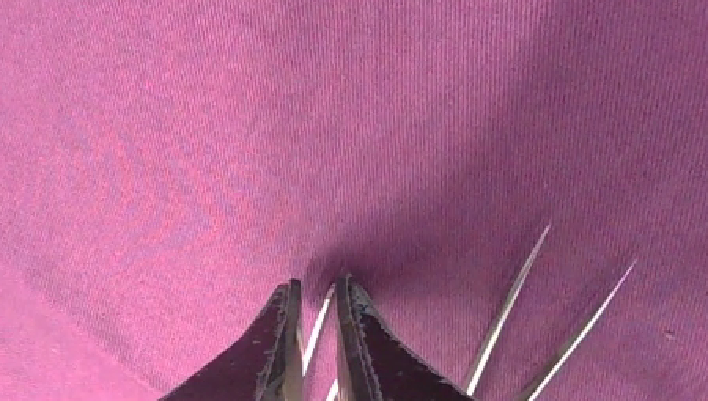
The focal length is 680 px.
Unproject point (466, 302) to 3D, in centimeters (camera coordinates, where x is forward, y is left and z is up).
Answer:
(14.5, -2.4, -2.2)

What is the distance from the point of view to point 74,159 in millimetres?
152

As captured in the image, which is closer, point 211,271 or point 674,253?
point 674,253

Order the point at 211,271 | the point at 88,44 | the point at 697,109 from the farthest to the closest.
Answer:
1. the point at 211,271
2. the point at 88,44
3. the point at 697,109

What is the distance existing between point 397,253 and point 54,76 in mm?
82

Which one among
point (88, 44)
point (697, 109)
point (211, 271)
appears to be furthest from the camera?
point (211, 271)

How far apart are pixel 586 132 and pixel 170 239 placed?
93 mm

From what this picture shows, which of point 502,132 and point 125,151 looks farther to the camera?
point 125,151

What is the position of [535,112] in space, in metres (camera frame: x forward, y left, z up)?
(0.123, -0.032, 0.016)

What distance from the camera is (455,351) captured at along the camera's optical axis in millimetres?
152

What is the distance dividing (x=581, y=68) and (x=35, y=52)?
0.357 ft

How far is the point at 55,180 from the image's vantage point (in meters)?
0.156

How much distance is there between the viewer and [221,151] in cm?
14.2

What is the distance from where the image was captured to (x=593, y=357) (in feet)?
0.471

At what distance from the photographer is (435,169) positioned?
0.434ft

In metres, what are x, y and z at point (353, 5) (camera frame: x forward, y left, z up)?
(0.122, 0.000, 0.035)

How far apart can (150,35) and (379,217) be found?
2.30 inches

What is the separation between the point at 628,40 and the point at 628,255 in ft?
0.136

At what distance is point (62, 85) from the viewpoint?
144mm

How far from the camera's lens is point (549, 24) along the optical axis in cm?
11.5

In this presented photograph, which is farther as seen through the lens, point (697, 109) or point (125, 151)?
point (125, 151)

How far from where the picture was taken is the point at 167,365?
0.578ft
